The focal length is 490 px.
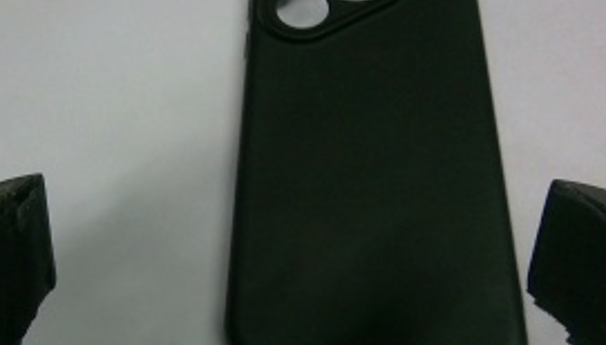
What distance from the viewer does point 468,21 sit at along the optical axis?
167mm

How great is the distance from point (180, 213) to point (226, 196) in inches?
0.61

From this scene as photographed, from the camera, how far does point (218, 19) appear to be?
0.573 ft

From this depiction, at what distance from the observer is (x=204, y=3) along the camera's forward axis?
177 millimetres

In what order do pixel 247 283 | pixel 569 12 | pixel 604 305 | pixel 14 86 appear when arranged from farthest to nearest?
pixel 569 12, pixel 14 86, pixel 247 283, pixel 604 305

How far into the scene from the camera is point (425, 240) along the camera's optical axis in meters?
0.137

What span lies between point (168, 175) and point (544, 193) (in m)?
0.114

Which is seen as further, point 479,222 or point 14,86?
point 14,86

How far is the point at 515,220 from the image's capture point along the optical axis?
0.493 feet

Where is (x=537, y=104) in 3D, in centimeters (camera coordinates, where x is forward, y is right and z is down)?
(16.6, 7.5, -2.2)

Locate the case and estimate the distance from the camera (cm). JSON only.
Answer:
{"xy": [376, 153], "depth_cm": 14.7}

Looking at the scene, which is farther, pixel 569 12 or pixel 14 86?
pixel 569 12

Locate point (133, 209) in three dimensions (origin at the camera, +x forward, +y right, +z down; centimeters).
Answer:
(14.6, -5.3, 1.1)

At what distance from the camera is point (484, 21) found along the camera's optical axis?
7.01 inches

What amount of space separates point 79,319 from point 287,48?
105 mm

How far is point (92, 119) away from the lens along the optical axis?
157mm

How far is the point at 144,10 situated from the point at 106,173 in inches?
2.59

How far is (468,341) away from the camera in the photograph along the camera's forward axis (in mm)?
128
